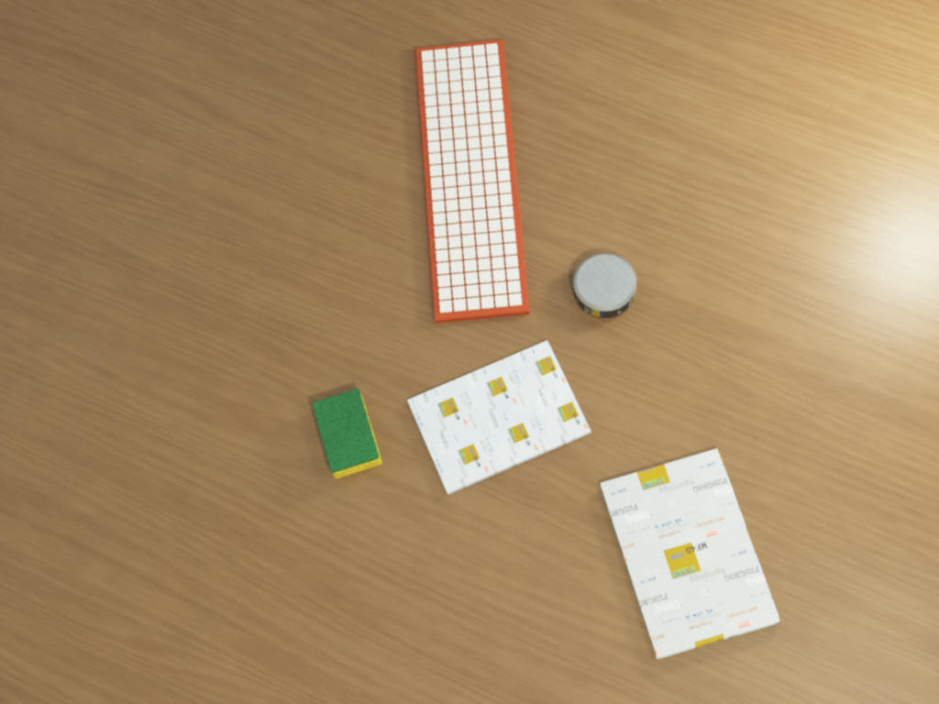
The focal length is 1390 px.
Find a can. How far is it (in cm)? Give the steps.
Position in the image: (604, 285)
Edges: (604, 253), (604, 317)
Size in pixels = 317 - 253 = 64 px
Actual size ≈ 8.9 cm
Depth = focal length · actual size / size in pixels = 1390 · 8.9 / 64 = 193.3 cm
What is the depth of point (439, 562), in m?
1.783
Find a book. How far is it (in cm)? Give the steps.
Position in the image: (498, 417)
Edges: (428, 447), (569, 386)
Size in pixels = √((569 - 428)² + (447 - 386)²) = 154 px
Actual size ≈ 20.3 cm
Depth = focal length · actual size / size in pixels = 1390 · 20.3 / 154 = 183.2 cm
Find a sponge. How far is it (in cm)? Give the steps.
Position in the image: (347, 434)
Edges: (335, 395), (357, 471)
Size in pixels = √((357 - 335)² + (471 - 395)²) = 79 px
Actual size ≈ 10.7 cm
Depth = focal length · actual size / size in pixels = 1390 · 10.7 / 79 = 188.3 cm
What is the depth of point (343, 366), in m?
1.888
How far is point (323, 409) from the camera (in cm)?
183.4
